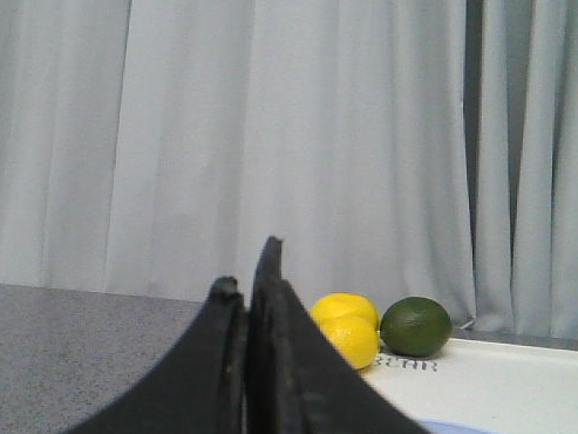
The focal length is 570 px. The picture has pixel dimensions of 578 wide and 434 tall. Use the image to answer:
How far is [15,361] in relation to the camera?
0.552 metres

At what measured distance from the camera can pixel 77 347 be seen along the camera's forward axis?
60.7 cm

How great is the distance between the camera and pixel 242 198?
2.669ft

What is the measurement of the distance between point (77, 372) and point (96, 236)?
0.295 metres

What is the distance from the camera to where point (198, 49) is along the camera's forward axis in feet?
2.568

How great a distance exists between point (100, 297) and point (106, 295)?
0.054 ft

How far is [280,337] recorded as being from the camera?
0.306ft

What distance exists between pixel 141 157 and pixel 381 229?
353 millimetres

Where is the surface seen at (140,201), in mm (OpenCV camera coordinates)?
(-210, -22, 799)

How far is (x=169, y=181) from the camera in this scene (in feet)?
2.624

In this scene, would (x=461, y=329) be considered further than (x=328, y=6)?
Yes

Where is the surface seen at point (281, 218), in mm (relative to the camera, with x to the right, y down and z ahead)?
(-10, 2, 817)

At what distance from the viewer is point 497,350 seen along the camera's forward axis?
73.5cm

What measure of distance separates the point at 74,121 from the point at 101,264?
205 mm

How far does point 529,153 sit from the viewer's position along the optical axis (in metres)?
0.804

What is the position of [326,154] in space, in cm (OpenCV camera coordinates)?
(5.3, -8.8, 80.7)

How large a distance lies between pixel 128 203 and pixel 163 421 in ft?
2.502

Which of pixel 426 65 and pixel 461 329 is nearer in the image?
pixel 426 65

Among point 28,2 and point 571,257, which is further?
point 571,257

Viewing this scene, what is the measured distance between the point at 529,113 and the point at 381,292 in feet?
1.042

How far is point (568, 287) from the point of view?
833 mm
